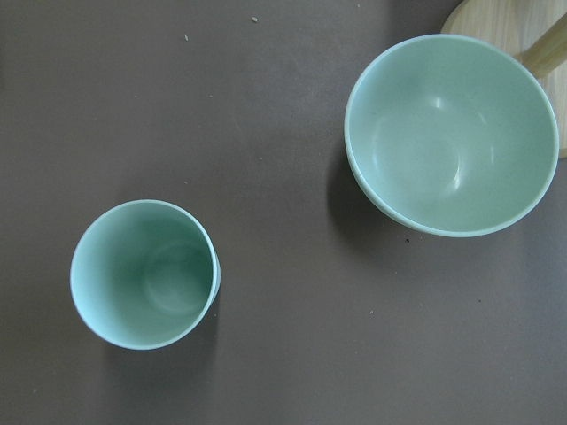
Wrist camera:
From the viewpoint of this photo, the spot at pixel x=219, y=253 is 29.9 centimetres away.
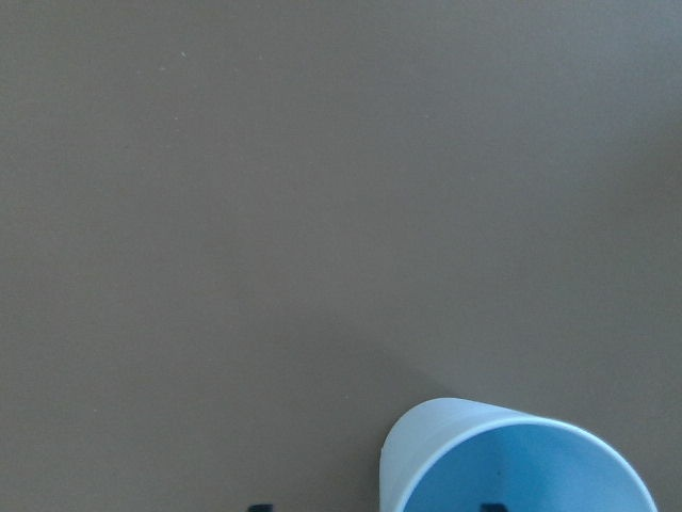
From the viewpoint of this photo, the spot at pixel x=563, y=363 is 21.8 centimetres away.
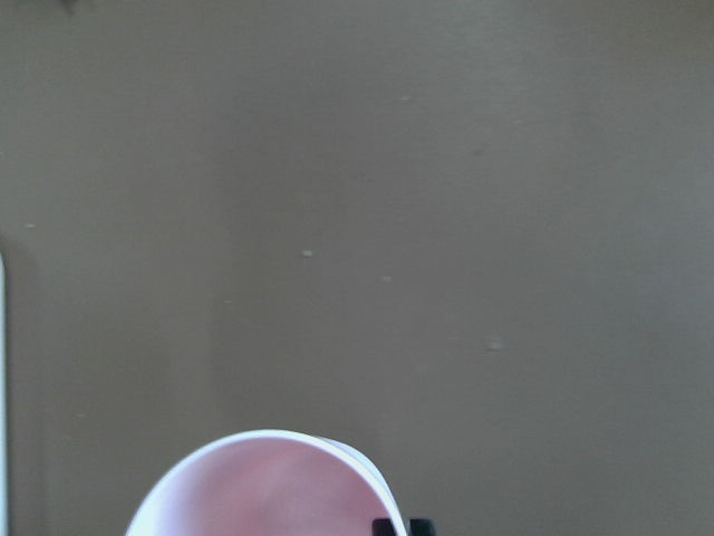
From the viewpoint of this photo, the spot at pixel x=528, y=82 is 25.3 centimetres away.
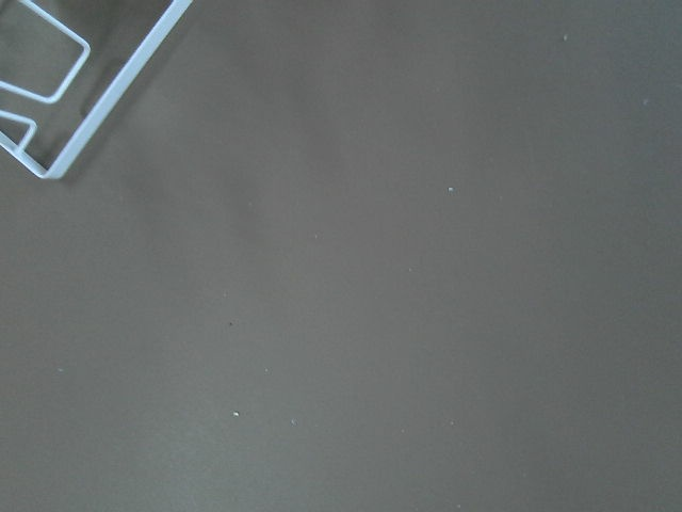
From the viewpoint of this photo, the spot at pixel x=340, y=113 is 30.2 centimetres away.
